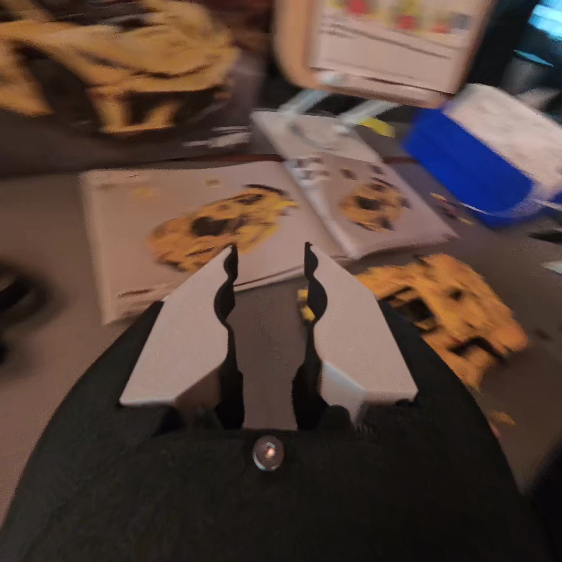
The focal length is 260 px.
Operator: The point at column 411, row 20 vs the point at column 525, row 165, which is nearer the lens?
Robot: the point at column 411, row 20
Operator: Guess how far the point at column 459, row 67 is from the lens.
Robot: roughly 41.8 centimeters
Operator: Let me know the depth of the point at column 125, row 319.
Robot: roughly 21.8 centimeters
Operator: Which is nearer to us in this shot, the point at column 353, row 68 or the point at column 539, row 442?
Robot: the point at column 539, row 442
